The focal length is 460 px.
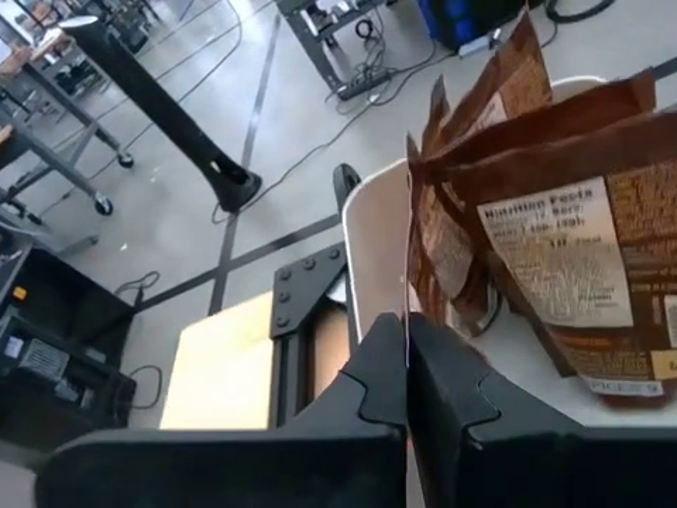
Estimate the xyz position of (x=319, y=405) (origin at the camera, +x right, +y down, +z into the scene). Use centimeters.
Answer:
(-0.3, 2.1, 6.3)

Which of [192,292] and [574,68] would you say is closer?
[574,68]

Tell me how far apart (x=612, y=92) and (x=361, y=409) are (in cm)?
14.0

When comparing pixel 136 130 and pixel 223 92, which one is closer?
pixel 223 92

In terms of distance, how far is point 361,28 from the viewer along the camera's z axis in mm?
2817

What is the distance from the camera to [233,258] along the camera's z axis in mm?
2038

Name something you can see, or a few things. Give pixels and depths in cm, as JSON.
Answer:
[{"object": "white tray", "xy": [370, 225], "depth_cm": 24.5}]

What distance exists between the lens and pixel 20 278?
5.886 ft

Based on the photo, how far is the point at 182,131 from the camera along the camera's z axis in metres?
2.098

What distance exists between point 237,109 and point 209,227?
3.958ft

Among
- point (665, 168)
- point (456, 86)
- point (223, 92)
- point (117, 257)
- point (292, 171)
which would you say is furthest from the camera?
point (223, 92)

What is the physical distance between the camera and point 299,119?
2580 mm

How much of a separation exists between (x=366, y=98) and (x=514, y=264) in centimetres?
229.2

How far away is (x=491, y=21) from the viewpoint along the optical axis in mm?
2055

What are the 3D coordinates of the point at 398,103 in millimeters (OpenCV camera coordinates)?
(279, -695, 2117)

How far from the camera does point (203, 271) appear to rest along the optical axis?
2110mm

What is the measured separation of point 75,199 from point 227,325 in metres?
4.010

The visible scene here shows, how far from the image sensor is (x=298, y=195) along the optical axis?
2082 mm
